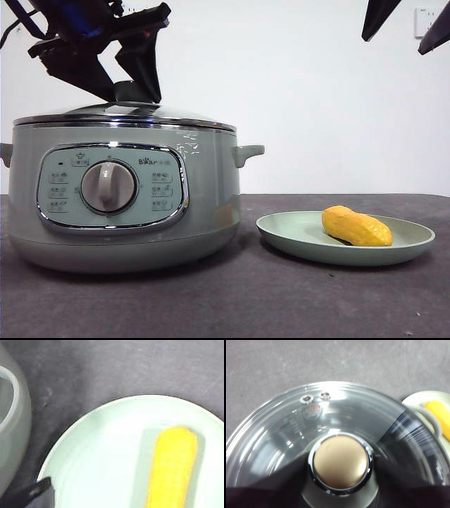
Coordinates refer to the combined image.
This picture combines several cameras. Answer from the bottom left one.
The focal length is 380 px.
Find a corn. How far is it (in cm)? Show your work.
Position in the image: (168, 503)
Opposite edges: (147, 500), (183, 507)
Apparent size = √((183 − 147)² + (507 − 500)²) = 37 px
True size ≈ 3.1 cm
Distance from the camera = focal length × true size ÷ apparent size = 380 × 3.1 ÷ 37 = 31.8 cm
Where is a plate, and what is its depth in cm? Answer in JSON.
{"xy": [94, 491], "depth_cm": 36.3}
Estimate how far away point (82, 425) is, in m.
0.373
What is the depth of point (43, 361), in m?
0.440
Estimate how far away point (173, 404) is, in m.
0.376
